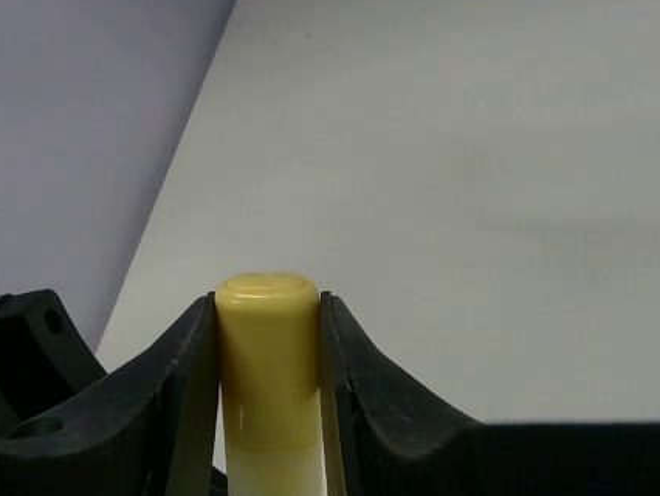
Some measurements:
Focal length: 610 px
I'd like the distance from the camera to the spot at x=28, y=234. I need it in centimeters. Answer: 62.2 centimeters
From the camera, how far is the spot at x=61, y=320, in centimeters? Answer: 17.0 centimeters
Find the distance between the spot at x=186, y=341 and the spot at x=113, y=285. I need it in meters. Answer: 0.614 meters
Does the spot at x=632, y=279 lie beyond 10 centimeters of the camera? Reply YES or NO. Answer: YES
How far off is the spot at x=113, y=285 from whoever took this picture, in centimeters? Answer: 68.6 centimeters
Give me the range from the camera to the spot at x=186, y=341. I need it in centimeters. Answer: 11.4 centimeters
